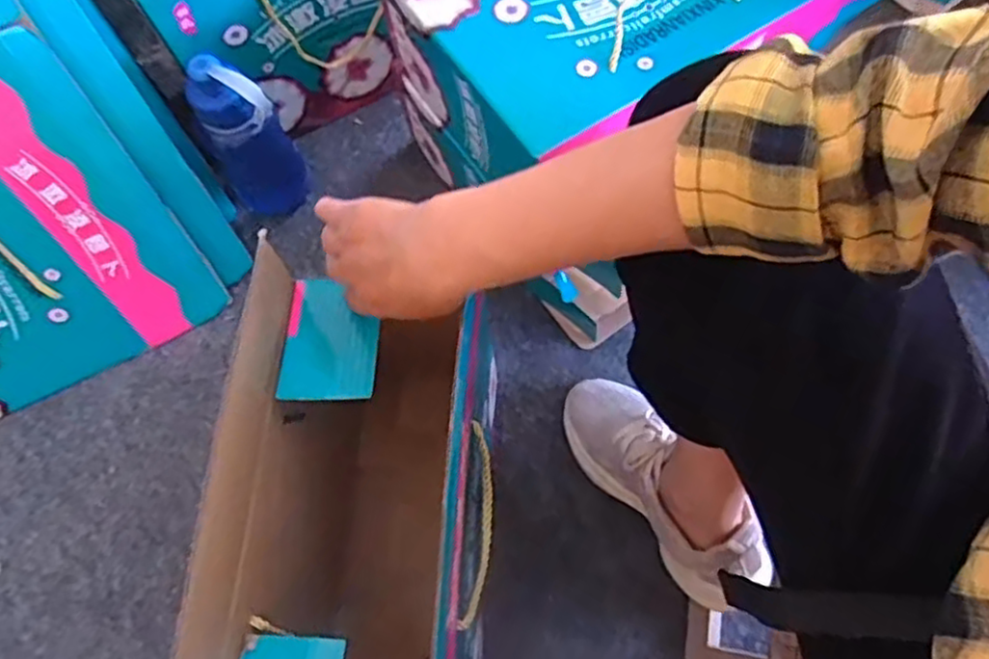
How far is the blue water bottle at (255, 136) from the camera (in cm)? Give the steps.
Endpoints: (199, 55), (288, 216)
Physical span ≈ 19.6 cm
Apparent span = √((288 - 199)² + (216 - 55)²) = 184 px
Focal length ≈ 690 px
Distance from the camera = focal length × physical span / apparent span = 690 × 19.6 / 184 = 73.5 cm
